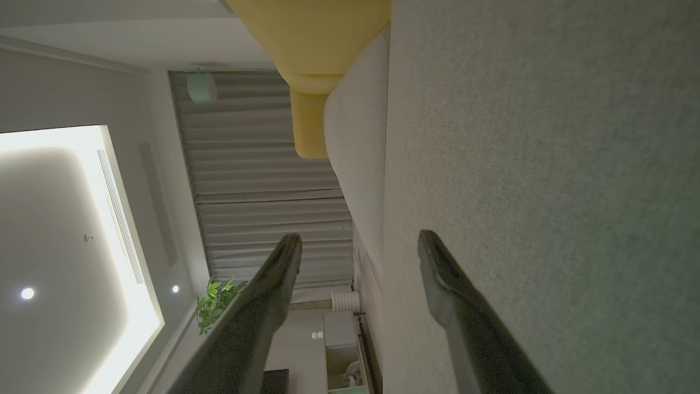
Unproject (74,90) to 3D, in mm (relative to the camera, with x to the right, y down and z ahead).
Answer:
(-2276, -885, 2394)

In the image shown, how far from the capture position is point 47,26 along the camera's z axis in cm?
155.2

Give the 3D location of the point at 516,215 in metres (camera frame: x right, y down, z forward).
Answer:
(0.080, 0.009, 0.136)

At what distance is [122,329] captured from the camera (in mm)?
2723

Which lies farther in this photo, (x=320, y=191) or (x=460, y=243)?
(x=320, y=191)

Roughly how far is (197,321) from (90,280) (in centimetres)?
156.8

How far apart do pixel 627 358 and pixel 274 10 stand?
2.268 feet

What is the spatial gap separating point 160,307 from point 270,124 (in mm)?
2515

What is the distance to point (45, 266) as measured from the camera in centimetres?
205.5

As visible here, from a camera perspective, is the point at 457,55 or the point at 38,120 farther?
the point at 38,120

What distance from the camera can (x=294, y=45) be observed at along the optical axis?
87.5cm

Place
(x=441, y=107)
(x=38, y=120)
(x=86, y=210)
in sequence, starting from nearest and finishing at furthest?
(x=441, y=107) → (x=38, y=120) → (x=86, y=210)

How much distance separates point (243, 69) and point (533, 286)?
12.979 ft

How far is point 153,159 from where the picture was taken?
3.376 m

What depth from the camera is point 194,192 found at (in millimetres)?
3762

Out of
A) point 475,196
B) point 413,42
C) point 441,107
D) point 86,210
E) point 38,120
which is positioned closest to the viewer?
point 475,196

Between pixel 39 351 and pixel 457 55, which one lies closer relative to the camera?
pixel 457 55

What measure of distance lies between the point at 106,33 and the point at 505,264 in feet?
8.208

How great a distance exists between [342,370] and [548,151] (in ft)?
10.680

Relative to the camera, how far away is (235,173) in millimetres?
3763

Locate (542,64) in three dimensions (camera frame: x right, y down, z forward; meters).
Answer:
(0.080, -0.055, 0.120)

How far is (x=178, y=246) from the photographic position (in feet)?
12.314

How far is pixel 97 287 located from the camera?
2503 millimetres
